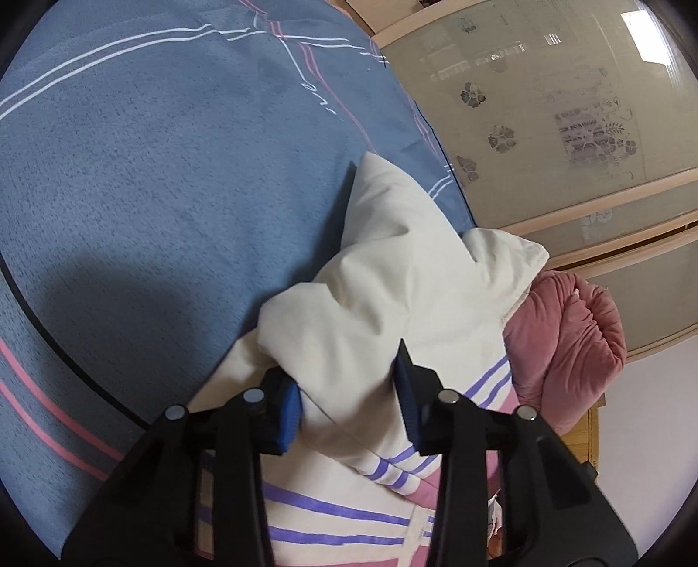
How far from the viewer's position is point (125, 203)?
0.267 ft

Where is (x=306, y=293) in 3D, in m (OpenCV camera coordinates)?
(-0.018, 0.007, 0.115)

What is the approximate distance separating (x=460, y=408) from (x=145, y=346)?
114 millimetres

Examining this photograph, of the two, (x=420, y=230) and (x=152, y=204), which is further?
(x=420, y=230)

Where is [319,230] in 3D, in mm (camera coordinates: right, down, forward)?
(-19, -32, 176)

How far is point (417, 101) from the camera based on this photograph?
2.230 feet

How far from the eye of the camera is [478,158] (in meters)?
0.736

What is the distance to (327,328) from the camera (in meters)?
0.106

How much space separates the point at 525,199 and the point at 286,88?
0.882 metres

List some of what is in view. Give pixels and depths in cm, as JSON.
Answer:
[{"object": "folded cream sleeve", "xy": [349, 332], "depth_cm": 10.7}, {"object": "cream hooded jacket", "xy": [393, 284], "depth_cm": 12.2}, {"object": "bundled pink quilt", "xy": [567, 340], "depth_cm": 60.5}, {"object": "blue bed sheet", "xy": [153, 175], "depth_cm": 9.3}]

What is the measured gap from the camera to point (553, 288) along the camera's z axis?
27.62 inches

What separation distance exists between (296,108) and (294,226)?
0.111 meters

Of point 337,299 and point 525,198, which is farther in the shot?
point 525,198

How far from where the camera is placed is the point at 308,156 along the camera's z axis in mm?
184

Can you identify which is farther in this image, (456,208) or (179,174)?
(456,208)

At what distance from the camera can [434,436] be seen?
67 millimetres

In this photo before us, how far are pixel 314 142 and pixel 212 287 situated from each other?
143 mm

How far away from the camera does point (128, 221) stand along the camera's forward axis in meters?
0.082
